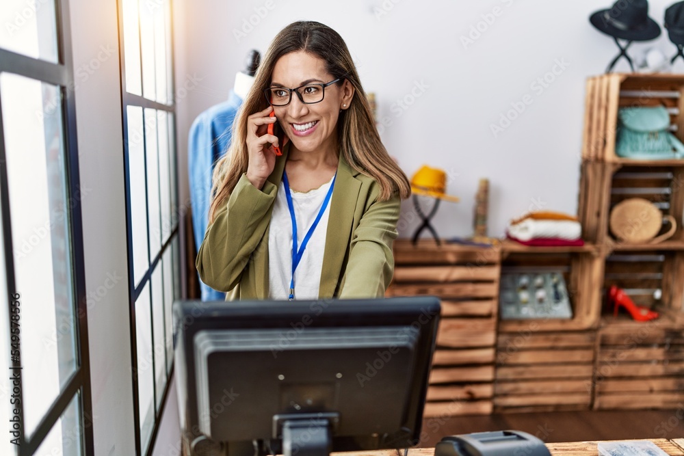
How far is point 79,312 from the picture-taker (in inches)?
49.9

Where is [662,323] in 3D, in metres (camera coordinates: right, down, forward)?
(1.88, 0.56, 3.50)

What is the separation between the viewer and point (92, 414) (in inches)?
54.0

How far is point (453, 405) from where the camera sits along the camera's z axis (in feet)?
11.3

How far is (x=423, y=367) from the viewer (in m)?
0.95

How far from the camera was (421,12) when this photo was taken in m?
3.41

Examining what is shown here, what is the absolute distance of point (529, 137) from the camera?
3631 mm

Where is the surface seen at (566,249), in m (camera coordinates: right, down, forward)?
(1.27, 0.12, 3.39)

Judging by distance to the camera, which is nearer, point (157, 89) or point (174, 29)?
point (157, 89)

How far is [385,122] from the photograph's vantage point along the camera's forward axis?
3.49 m

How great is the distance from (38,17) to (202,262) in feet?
2.16

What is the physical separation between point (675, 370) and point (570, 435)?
896 mm

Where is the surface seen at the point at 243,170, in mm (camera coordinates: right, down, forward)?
(-259, -152, 1577)

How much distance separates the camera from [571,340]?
347 centimetres

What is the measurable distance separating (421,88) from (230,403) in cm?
286

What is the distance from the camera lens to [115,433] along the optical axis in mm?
1575

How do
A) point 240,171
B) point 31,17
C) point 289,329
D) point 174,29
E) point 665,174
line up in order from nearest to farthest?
point 289,329
point 31,17
point 240,171
point 174,29
point 665,174

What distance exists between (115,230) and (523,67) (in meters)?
2.73

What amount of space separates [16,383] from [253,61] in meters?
1.87

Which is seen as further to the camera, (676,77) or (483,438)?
(676,77)

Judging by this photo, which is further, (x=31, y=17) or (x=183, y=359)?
(x=31, y=17)

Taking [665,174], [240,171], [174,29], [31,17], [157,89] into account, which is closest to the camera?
[31,17]

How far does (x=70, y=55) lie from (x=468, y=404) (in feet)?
9.61
